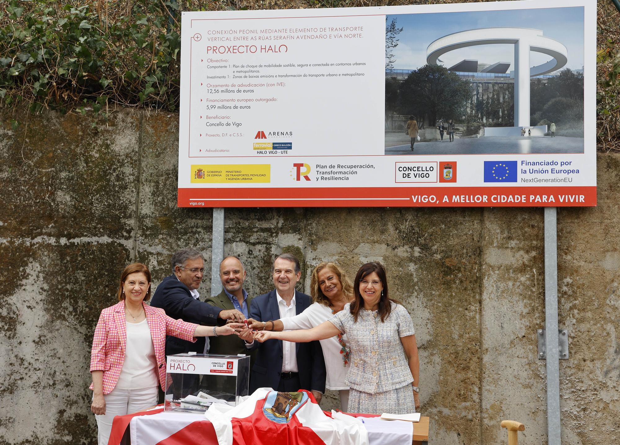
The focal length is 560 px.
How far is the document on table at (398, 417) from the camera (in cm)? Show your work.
Opposite edges: (380, 415), (420, 417)
Real span ≈ 22.1 cm
Span in pixels = sqrt((420 - 380)^2 + (417 - 415)^2) = 40 px
Depth = focal length * real span / span in pixels = 560 * 22.1 / 40 = 309.4 cm
